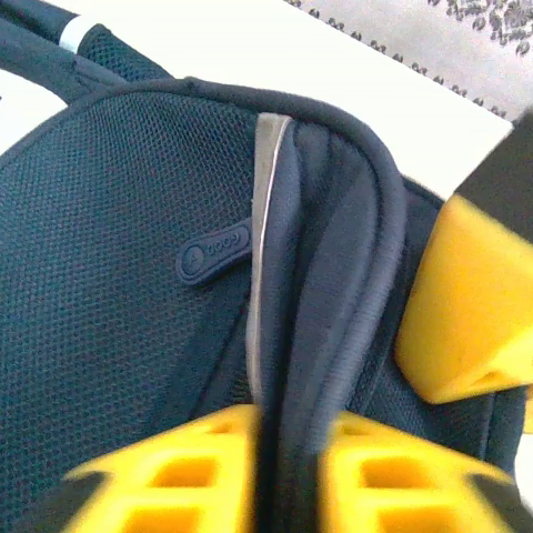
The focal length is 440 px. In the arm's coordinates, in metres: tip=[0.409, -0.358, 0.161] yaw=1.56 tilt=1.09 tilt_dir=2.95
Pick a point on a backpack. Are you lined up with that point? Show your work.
Backpack: pixel (104, 291)
Where the gripper would land if lowered straight down: (287, 429)
Gap right in the picture ≈ -0.050 m
Gap up in the picture ≈ 0.050 m
Picture right, in the arm's axes = (cos(yaw), sin(yaw)) = (cos(1.56), sin(1.56)) = (0.011, 1.000)
Picture up, in the arm's axes = (-sin(yaw), cos(yaw)) = (-1.000, 0.011)
Move = gap right · picture right + gap up · picture up = -0.050 · (0.011, 1.000) + 0.050 · (-1.000, 0.011) = (-0.051, -0.049) m
Target = tip + move = (0.409, -0.358) + (-0.051, -0.049) = (0.358, -0.407) m
Length of the move = √((-0.051)² + (-0.049)²) = 0.071 m
Lined up (within 0.02 m)? 0.071 ≥ 0.02, so no
